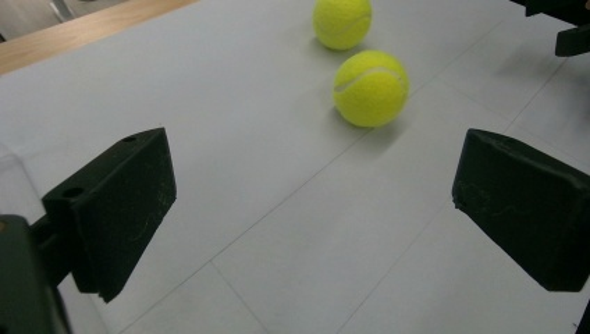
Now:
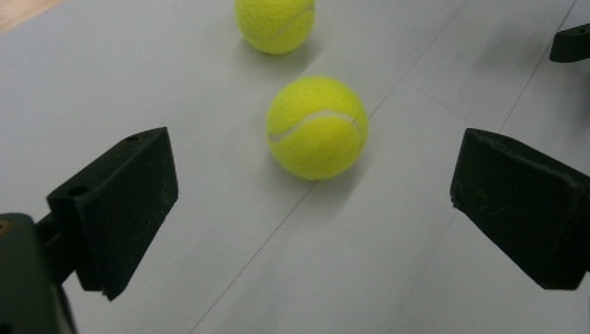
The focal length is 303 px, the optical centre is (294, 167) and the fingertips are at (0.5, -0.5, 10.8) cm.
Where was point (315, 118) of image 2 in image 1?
[373, 72]
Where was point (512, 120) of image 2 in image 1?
[525, 113]
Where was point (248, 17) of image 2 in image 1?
[323, 17]
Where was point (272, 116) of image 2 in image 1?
[339, 74]
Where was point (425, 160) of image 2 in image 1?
[450, 130]
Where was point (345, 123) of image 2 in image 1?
[394, 78]
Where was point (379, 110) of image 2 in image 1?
[415, 95]
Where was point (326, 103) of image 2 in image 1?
[381, 63]
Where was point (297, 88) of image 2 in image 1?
[360, 55]
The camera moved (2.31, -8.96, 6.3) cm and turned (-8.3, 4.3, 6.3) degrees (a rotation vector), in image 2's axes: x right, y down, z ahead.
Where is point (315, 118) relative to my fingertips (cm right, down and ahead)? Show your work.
In image 1: (373, 72)
Lens distortion: small
Corrected for the turn = (373, 72) rotated by (8.3, -4.3, -6.3) degrees = (339, 16)
Parallax in y = 16 − 118 = -102 px
Pixels from centre = 16 − 167 = -151 px
Depth = (focal length × move down − pixels from centre × move ahead) / parallax = (303 × (-8.96) − (-151) × 6.3) / (-102) = (-2714.88 − (-951.3)) / (-102) = -1763.58 / (-102) = 17.3 cm
Right of the camera = (x − centre x) × depth / focal length = (315 − 294) × 17.3 / 303 = 1.2 cm
Down from the camera = (y − centre y) × depth / focal length = (118 − 167) × 17.3 / 303 = -2.8 cm
Offset = (right, down, depth) − fingertips = (1.2, -2.8, 17.3) − (0.5, -0.5, 10.8) = (0.7, -2.3, 6.5) cm
Between the fingers? no
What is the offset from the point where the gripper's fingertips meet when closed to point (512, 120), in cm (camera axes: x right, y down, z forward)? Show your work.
In image 1: (525, 113)
Lens distortion: small
Corrected for the turn = (525, 113) rotated by (8.3, -4.3, -6.3) degrees = (490, 46)
Parallax in y = 46 − 120 = -74 px
Pixels from centre = 46 − 167 = -121 px
Depth = (focal length × move down − pixels from centre × move ahead) / parallax = (303 × (-8.96) − (-121) × 6.3) / (-74) = (-2714.88 − (-762.3)) / (-74) = -1952.58 / (-74) = 26.4 cm
Right of the camera ≈ 19.2 cm
Down from the camera ≈ -4.1 cm
Offset = (right, down, depth) − fingertips = (19.2, -4.1, 26.4) − (0.5, -0.5, 10.8) = (18.7, -3.6, 15.6) cm
Between the fingers? no
